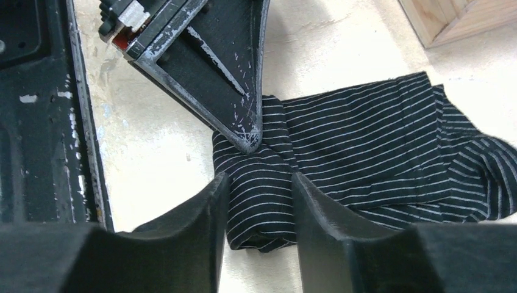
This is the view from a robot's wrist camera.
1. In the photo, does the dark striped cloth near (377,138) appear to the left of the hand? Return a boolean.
False
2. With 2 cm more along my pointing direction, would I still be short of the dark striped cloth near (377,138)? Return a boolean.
True
